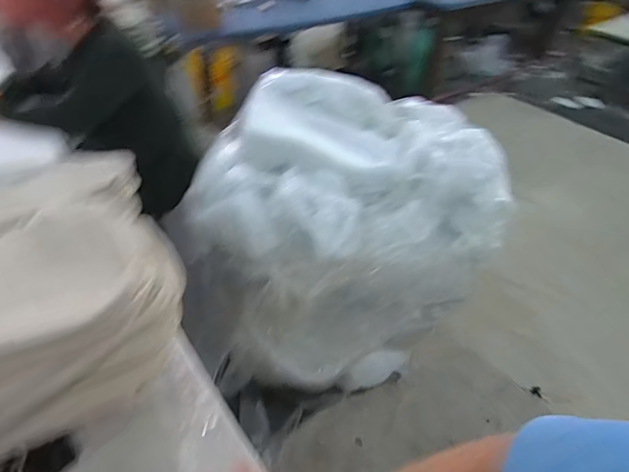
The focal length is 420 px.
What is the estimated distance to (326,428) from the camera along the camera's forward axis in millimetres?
1399

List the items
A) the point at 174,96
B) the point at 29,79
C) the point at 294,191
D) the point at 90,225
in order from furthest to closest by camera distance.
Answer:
1. the point at 174,96
2. the point at 29,79
3. the point at 294,191
4. the point at 90,225

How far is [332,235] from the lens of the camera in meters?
1.255

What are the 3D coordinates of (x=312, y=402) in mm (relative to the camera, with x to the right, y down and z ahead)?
(-5, 559, 1409)

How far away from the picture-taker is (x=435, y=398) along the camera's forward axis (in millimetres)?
1451

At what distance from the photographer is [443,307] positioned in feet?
4.642

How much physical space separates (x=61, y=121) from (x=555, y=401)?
197.4cm

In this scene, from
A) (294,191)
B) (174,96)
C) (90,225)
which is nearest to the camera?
(90,225)

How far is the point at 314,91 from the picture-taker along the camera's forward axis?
1514mm

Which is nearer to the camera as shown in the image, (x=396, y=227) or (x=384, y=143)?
(x=396, y=227)

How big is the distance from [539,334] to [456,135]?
82.6cm

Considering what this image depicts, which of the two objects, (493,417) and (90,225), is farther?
(493,417)

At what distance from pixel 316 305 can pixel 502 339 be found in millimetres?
766

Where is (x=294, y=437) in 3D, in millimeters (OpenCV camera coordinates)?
(-64, 663, 1390)

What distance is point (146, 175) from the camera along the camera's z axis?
1587mm

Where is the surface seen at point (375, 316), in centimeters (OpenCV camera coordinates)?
(19.4, 25.2, 130.1)

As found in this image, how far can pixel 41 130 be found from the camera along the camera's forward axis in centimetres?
132.3

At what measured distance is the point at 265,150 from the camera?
1379 mm

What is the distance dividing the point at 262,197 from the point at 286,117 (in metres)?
0.440

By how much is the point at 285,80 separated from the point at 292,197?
20.36 inches

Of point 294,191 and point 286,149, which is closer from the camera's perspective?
point 294,191

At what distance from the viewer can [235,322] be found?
133.1cm

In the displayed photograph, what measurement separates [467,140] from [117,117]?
3.984 feet
